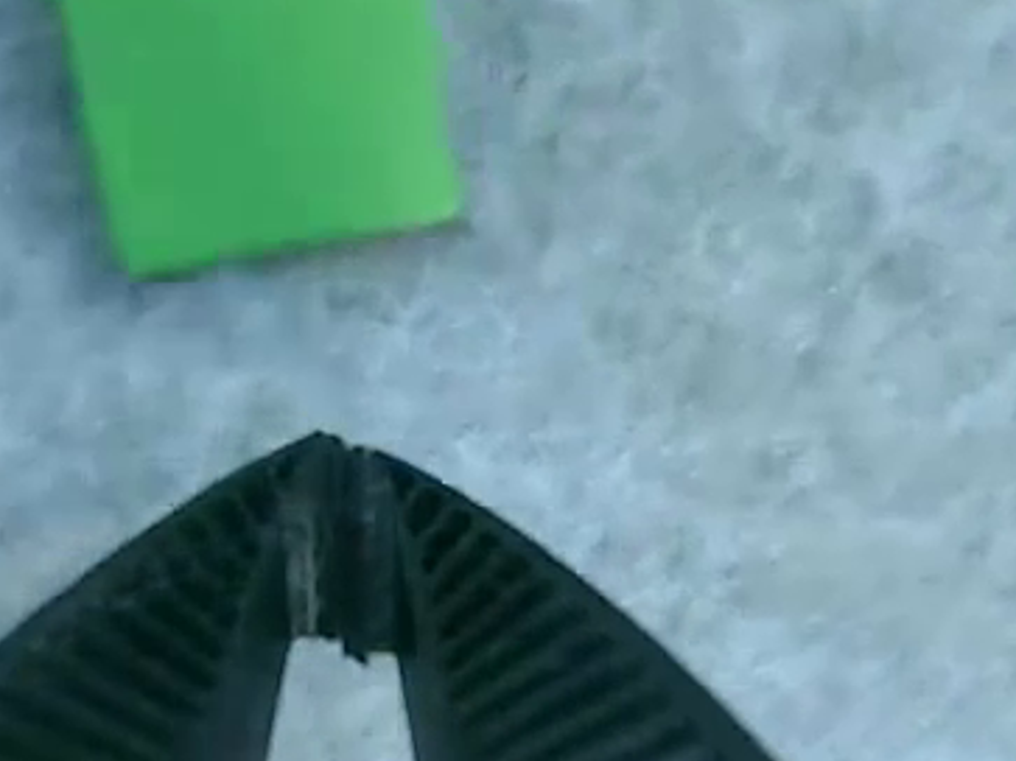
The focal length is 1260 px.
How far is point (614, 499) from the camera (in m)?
0.149
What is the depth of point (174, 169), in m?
0.124
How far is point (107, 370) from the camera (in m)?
0.140
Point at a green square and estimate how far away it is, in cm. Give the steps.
Pixel: (250, 34)
Endpoints: (82, 100), (434, 35)
Apparent span = √((434 - 82)² + (100 - 35)²) = 358 px
Physical span ≈ 3.5 cm
Distance from the camera = focal length × physical span / apparent span = 1260 × 3.5 / 358 = 12.3 cm
